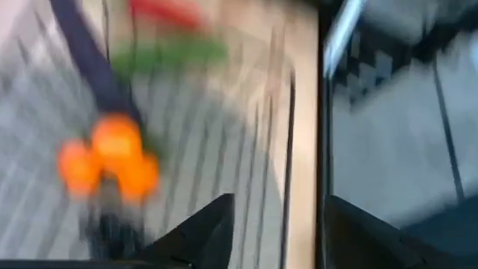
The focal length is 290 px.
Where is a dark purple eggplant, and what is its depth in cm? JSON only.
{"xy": [113, 99], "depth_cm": 28.5}
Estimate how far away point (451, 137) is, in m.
2.093
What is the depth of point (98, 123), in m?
0.333
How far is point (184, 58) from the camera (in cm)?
38.5
